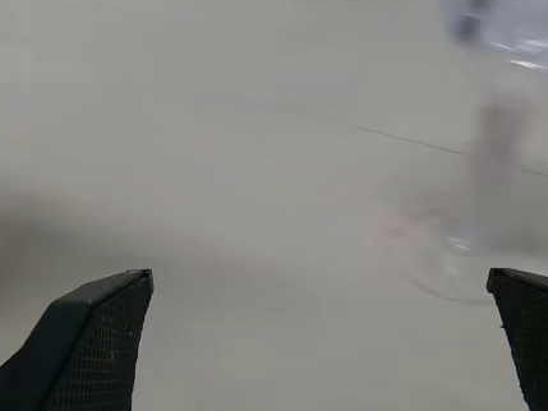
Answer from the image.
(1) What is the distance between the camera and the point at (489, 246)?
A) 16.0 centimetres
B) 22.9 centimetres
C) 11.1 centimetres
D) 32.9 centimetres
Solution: B)
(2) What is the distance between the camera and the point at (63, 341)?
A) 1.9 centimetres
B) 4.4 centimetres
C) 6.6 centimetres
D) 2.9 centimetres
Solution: C)
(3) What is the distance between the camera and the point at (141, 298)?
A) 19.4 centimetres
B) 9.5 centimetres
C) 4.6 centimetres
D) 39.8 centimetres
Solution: B)
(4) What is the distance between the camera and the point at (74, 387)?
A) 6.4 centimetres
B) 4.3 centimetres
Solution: A)
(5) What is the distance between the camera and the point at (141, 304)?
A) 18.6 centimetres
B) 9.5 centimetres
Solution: B)
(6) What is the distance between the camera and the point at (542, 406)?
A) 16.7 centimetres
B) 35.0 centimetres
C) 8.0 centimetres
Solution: C)
